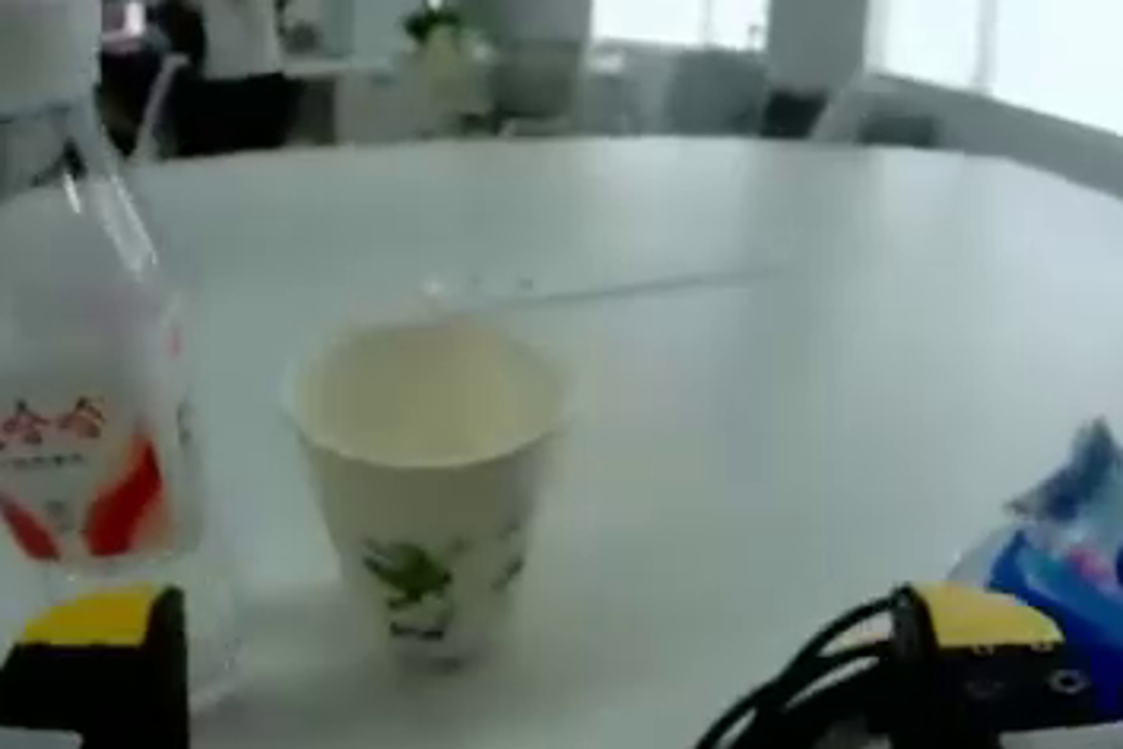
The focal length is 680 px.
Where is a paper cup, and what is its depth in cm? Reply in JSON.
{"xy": [426, 487], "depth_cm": 13.9}
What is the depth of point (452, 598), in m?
0.158
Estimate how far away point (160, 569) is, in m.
0.123
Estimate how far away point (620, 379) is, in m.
0.336
